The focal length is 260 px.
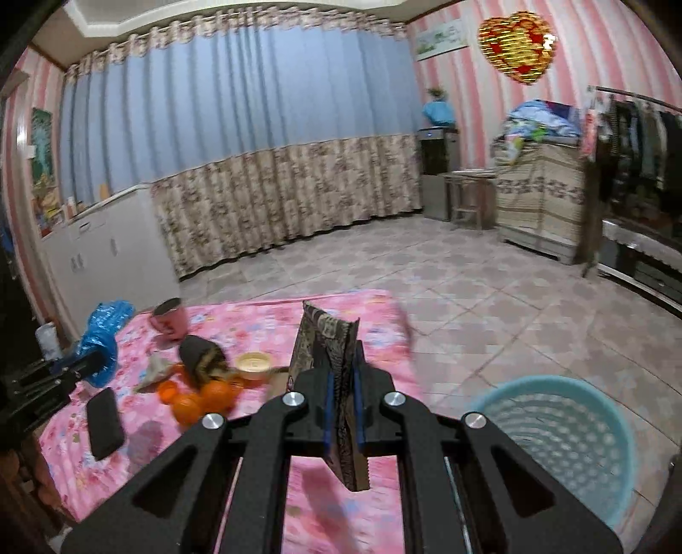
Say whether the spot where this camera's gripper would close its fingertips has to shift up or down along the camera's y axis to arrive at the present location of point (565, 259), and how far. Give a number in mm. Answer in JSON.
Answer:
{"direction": "up", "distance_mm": 187}

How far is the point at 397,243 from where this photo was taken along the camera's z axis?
220.8 cm

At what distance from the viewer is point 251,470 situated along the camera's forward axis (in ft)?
0.15

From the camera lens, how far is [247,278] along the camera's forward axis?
1.96m

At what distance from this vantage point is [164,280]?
158.7 cm

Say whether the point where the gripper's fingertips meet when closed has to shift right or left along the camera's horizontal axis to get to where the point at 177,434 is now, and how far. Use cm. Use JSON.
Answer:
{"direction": "left", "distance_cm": 22.5}

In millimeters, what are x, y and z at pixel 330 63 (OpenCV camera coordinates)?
(-114, -2202, 2006)

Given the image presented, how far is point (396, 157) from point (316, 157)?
91.7 cm

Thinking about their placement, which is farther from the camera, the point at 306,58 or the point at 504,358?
the point at 306,58

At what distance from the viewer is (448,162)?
238.4 centimetres

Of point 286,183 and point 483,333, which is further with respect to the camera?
point 286,183

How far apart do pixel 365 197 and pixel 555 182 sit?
193.1 cm

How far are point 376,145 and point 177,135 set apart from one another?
78.58 inches

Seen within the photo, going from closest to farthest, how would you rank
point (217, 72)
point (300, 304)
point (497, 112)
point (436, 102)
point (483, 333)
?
1. point (300, 304)
2. point (483, 333)
3. point (217, 72)
4. point (497, 112)
5. point (436, 102)

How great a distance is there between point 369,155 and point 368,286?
169.1 centimetres

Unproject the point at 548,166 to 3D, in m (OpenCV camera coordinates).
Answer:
(1.448, -0.793, 1.290)

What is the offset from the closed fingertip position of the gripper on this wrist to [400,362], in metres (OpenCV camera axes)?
(0.082, 0.081, 0.226)

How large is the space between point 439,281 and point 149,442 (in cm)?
154.0

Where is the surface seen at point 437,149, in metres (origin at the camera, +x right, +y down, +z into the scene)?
(1.013, -1.392, 2.430)

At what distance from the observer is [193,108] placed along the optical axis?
1652mm

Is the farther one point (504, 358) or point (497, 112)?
point (497, 112)

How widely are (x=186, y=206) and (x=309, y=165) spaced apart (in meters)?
1.22

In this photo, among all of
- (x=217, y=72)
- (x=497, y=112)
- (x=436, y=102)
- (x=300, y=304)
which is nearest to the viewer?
(x=300, y=304)

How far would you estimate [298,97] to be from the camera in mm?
2046

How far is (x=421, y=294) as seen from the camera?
1.42m

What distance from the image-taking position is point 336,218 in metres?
2.72

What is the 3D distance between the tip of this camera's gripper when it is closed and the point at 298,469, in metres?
0.19
